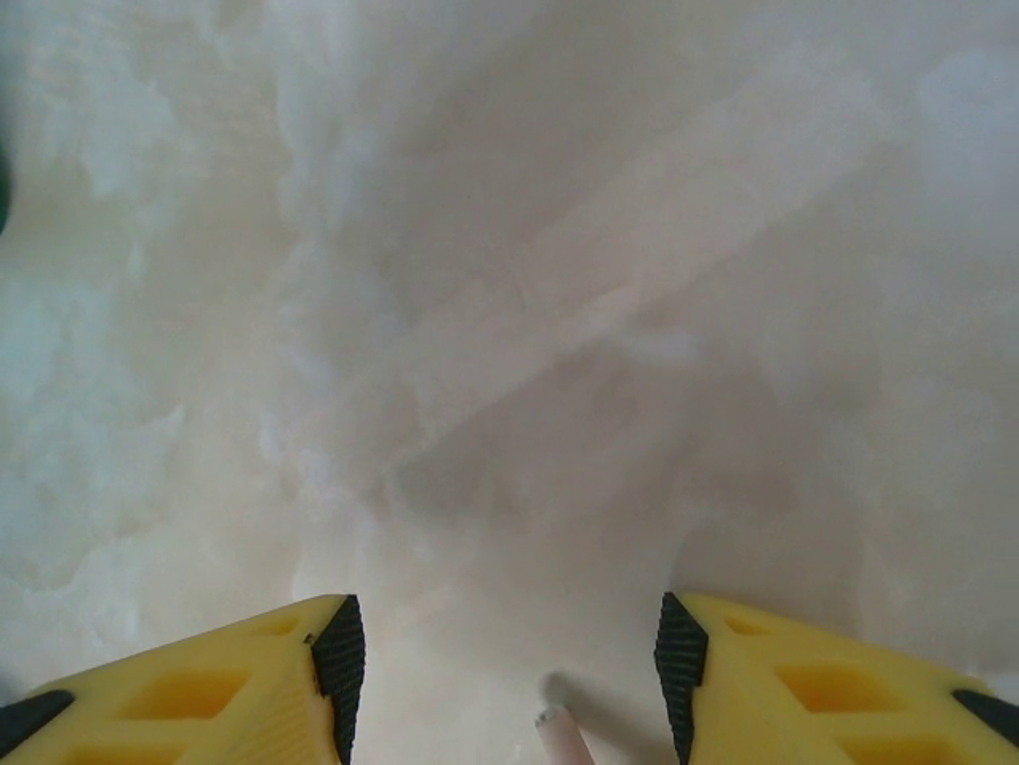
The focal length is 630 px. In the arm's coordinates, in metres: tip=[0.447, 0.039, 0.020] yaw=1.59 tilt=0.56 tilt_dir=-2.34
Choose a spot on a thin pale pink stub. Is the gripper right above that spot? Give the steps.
Thin pale pink stub: pixel (562, 735)
Going straight down, the gripper lands at: (538, 601)
Offset right in the image ≈ 0.005 m
Offset up in the image ≈ -0.022 m
Image right, in the arm's axes = (cos(yaw), sin(yaw)) = (cos(1.59), sin(1.59)) = (-0.019, 1.000)
Image up, in the arm's axes = (-sin(yaw), cos(yaw)) = (-1.000, -0.019)
Move = offset right × image right + offset up × image up = 0.005 × (-0.019, 1.000) + (-0.022) × (-1.000, -0.019) = (0.022, 0.005) m
Goal = tip + move = (0.447, 0.039) + (0.022, 0.005) = (0.469, 0.044) m
Distance to move = √(0.022² + 0.005²) = 0.023 m
Lined up (within 0.02 m)? 0.023 ≥ 0.02, so no
